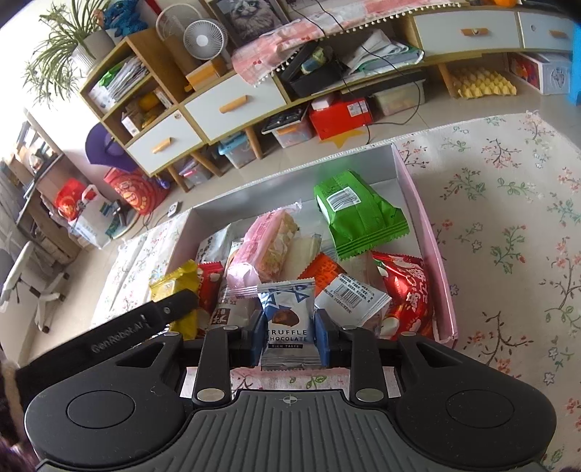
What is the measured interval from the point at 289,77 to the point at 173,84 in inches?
18.62

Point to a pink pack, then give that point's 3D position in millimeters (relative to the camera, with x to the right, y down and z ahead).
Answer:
(265,243), at (-21, -5, 217)

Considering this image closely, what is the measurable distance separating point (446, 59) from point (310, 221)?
36.28 inches

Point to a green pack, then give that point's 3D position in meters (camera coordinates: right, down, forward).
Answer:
(358, 214), at (0.047, -0.025, 0.188)

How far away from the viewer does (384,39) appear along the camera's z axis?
2.283 feet

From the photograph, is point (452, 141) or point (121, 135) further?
point (121, 135)

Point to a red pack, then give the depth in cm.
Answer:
(405, 294), 15.6 cm

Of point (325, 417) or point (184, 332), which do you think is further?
point (184, 332)

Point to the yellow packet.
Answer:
[174,287]

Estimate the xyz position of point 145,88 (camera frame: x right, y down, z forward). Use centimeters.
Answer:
(-65.3, -72.8, 92.5)

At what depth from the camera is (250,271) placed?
0.203 m

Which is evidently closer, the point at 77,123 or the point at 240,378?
the point at 240,378

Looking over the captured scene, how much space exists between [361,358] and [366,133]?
3.230 ft

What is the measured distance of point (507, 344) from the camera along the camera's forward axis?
0.132 meters

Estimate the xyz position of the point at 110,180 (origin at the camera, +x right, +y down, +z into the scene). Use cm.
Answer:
(-99.6, -38.7, 121.6)

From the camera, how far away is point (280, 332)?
0.125 metres

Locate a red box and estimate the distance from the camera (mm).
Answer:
[340,114], 910 mm

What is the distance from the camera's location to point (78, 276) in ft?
5.115

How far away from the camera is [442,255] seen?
0.644ft

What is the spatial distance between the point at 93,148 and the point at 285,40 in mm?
1032

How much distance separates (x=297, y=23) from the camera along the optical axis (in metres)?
0.707

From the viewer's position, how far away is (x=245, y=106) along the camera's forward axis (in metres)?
0.907
